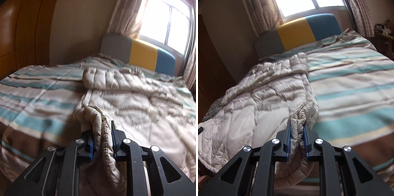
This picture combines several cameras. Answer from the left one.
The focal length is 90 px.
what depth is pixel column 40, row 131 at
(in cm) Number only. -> 17.1
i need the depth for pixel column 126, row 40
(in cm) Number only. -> 92.5
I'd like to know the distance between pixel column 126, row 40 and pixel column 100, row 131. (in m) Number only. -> 1.153
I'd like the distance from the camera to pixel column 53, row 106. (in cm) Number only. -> 25.2
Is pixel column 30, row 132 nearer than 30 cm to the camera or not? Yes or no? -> Yes
